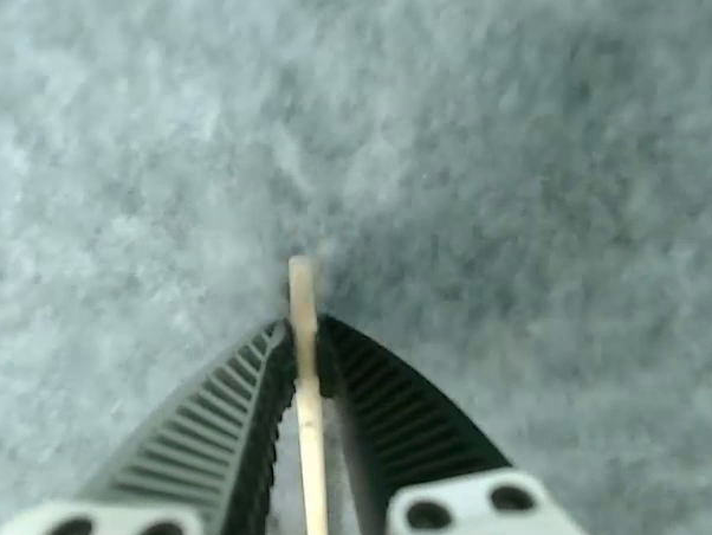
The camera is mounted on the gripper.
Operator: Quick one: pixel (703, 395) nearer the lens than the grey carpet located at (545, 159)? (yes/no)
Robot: no
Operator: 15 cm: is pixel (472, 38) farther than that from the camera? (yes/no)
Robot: no
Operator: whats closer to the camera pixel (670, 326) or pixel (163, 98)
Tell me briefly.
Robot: Pixel (163, 98) is the nearer one.
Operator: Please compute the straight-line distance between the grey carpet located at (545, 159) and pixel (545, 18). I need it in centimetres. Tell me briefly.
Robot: That's roughly 2.5 cm.
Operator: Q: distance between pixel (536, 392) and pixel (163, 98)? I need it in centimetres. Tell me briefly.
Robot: My estimate is 10.6 cm.
